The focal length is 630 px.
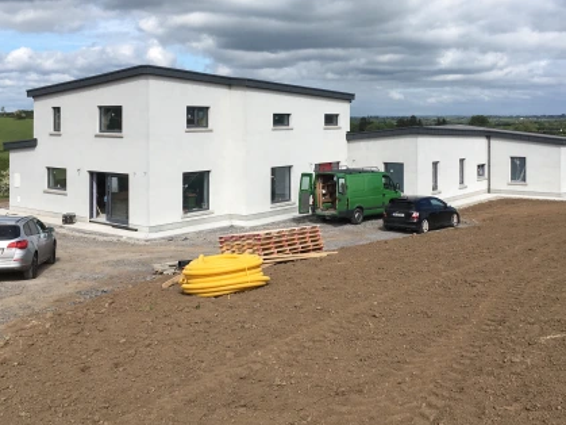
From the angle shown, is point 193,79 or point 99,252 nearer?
point 99,252

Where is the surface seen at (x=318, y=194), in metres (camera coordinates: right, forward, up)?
(1.44, 25.75, 0.75)

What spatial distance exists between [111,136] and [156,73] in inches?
126

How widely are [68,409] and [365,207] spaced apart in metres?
19.7

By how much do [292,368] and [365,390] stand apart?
125 centimetres

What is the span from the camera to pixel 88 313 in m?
12.1

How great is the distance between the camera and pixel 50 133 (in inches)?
1060

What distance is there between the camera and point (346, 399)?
24.1 ft

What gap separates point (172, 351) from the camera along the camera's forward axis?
956 cm

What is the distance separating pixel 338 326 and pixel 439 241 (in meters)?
10.9

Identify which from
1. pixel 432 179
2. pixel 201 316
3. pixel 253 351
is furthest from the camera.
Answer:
pixel 432 179

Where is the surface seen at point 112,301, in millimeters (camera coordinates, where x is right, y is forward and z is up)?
(-3464, 13028, -1796)

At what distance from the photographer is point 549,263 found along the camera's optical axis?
14.8 metres

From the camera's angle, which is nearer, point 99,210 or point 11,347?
point 11,347

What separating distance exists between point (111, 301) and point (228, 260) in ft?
8.51

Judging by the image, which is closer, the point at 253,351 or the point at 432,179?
the point at 253,351

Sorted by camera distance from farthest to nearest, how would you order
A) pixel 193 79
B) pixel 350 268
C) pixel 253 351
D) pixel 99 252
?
pixel 193 79
pixel 99 252
pixel 350 268
pixel 253 351

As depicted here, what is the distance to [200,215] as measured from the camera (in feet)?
80.6

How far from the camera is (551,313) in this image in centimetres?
1011

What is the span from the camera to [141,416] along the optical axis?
7.26m

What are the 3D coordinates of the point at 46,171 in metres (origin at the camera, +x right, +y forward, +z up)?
(-10.17, 27.32, 1.78)

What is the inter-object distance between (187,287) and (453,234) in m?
11.9

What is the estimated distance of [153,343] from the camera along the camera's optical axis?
9997 millimetres
